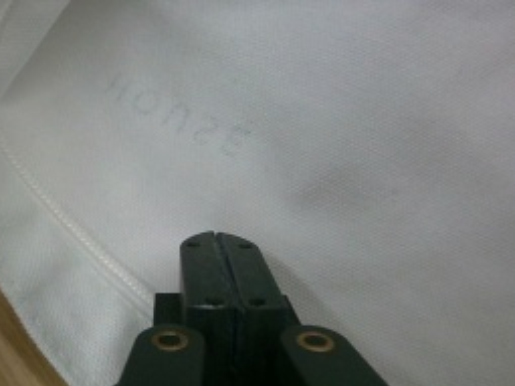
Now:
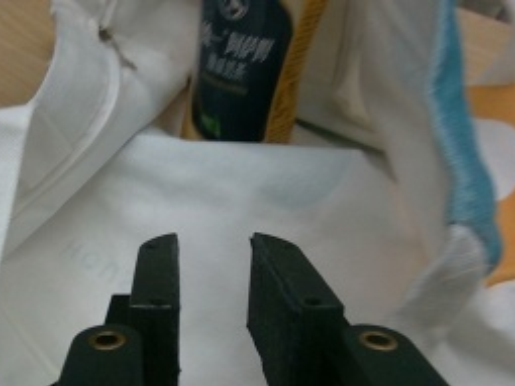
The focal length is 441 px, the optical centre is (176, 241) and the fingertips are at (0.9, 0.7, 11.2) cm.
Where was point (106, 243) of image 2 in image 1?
[167, 76]
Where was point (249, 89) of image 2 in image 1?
out of view
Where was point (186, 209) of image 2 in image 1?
[298, 11]
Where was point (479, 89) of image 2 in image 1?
out of view
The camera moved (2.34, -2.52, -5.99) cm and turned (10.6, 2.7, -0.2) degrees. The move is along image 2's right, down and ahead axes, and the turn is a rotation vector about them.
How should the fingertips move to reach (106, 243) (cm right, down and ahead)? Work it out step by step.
In image 1: (167, 76)
Lens distortion: small
Corrected for the turn = (167, 76) rotated by (-10.6, -2.7, 0.2) degrees = (147, 164)
Parallax in y = 164 − 243 = -79 px
Pixels from centre = 164 − 241 = -77 px
Depth = (focal length × move down − pixels from centre × move ahead) ÷ parallax = (441 × (-2.52) − (-77) × (-5.99)) ÷ (-79) = (-1111.32 − 461.23) ÷ (-79) = -1572.55 ÷ (-79) = 19.9 cm
Right of the camera = (x − centre x) × depth ÷ focal length = (106 − 176) × 19.9 ÷ 441 = -3.2 cm
Down from the camera = (y − centre y) × depth ÷ focal length = (243 − 241) × 19.9 ÷ 441 = 0.1 cm
From the fingertips = (right, down, depth) − fingertips = (-3.2, 0.1, 19.9) − (0.9, 0.7, 11.2) = (-4.1, -0.6, 8.7) cm
Is that point where the fingertips would close? no
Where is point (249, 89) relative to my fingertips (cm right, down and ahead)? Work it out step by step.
In image 1: out of view, so can't triangulate
Estimated depth ≈ 19.5 cm
Right of the camera = (x − centre x) × depth ÷ focal length = (249 − 176) × 19.5 ÷ 441 = 3.2 cm
Down from the camera = (y − centre y) × depth ÷ focal length = (89 − 241) × 19.5 ÷ 441 = -6.7 cm
From the fingertips = (right, down, depth) − fingertips = (3.2, -6.7, 19.5) − (0.9, 0.7, 11.2) = (2.3, -7.4, 8.3) cm
Is that point where the fingertips would close? no
